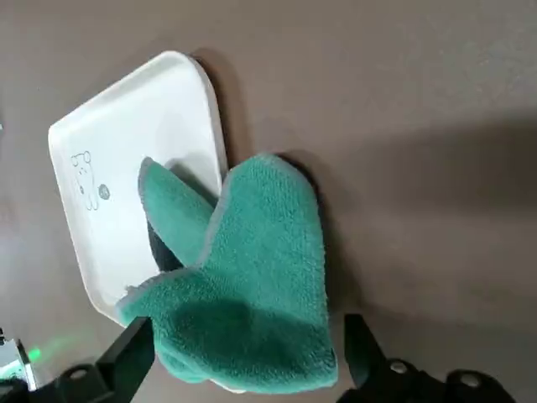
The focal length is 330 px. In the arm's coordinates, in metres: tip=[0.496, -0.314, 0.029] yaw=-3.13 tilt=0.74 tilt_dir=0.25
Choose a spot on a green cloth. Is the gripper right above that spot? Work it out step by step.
Green cloth: at (240, 277)
Going straight down, the gripper lands at: (251, 316)
Error right in the image ≈ -0.007 m
Error up in the image ≈ 0.018 m
Image right, in the arm's axes = (cos(yaw), sin(yaw)) = (cos(-3.13), sin(-3.13)) = (-1.000, -0.012)
Image up, in the arm's axes = (-sin(yaw), cos(yaw)) = (0.012, -1.000)
Move = error right × image right + error up × image up = -0.007 × (-1.000, -0.012) + 0.018 × (0.012, -1.000) = (0.007, -0.018) m
Goal = tip + move = (0.496, -0.314) + (0.007, -0.018) = (0.503, -0.332) m
Length of the move = √(0.007² + (-0.018)²) = 0.019 m
Lined up (within 0.02 m)? 0.019 < 0.02, so yes
